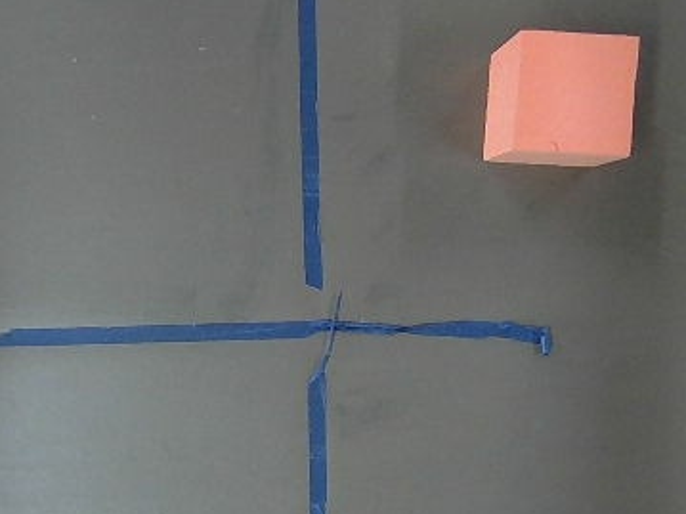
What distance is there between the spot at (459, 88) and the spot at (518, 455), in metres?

Approx. 0.213 metres

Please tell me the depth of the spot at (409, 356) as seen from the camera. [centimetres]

Approx. 51.0 centimetres

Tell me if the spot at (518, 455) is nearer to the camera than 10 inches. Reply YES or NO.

NO

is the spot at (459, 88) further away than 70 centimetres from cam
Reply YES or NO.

NO

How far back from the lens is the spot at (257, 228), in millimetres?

Approx. 503 millimetres

